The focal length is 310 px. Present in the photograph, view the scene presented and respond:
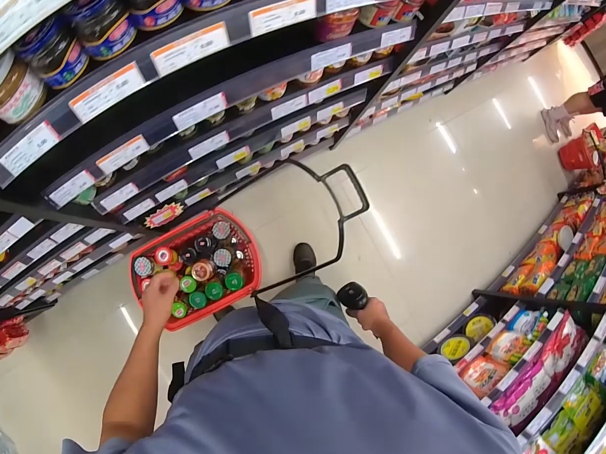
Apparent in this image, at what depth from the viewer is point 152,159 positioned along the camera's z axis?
60.0cm

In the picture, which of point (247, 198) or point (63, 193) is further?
point (247, 198)

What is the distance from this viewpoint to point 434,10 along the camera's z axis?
501 millimetres

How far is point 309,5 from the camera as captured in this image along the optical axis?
1.081 ft

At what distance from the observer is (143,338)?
1.528ft

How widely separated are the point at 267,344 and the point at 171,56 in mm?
389

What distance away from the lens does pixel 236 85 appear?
18.33 inches

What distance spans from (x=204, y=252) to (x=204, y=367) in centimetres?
76.6

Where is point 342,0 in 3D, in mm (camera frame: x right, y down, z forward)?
(59, -321, 343)

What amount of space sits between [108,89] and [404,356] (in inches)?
25.56

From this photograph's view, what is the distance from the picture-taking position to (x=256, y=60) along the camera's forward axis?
17.17 inches

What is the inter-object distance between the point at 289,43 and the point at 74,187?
0.452 m

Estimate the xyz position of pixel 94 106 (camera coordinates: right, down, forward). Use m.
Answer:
(-0.252, -0.143, 0.283)

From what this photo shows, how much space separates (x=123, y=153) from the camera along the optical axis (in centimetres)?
44.3

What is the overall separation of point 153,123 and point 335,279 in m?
1.142

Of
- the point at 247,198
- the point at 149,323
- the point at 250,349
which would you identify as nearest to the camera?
the point at 250,349

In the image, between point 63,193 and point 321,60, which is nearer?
point 63,193

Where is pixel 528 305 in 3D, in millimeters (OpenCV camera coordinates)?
(1032, 376, 1083)

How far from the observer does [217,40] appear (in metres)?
0.312

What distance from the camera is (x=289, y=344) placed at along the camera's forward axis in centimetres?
39.7

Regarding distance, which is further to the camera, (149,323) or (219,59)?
(149,323)

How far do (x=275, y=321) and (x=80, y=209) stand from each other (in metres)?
0.497

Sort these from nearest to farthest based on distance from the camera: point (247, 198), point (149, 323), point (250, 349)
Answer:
point (250, 349) < point (149, 323) < point (247, 198)
